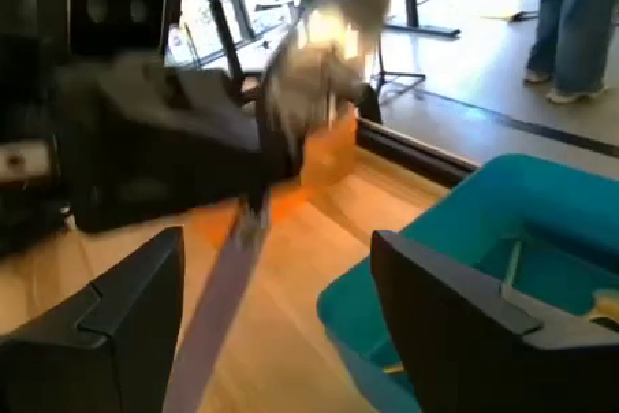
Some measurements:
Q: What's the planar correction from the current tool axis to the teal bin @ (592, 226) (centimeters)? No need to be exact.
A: Right by 21 cm / down by 7 cm
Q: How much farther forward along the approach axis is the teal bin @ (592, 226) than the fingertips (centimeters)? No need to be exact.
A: 15 cm
